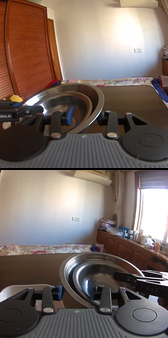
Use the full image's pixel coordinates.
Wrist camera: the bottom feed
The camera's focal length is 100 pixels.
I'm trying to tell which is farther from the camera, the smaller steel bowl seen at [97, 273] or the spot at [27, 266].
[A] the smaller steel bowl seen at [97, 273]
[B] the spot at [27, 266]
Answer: B
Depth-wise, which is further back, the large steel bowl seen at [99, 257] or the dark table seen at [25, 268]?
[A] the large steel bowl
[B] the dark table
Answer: B
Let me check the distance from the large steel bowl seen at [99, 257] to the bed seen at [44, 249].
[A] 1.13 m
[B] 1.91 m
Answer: A
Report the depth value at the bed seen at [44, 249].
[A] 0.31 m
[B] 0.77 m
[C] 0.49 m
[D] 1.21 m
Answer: D
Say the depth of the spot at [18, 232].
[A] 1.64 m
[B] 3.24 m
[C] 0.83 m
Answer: A
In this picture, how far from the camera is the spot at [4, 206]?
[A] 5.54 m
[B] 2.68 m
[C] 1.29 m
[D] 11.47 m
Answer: C
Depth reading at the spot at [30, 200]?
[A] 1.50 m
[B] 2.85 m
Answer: A
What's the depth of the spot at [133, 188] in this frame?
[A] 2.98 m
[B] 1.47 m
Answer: B
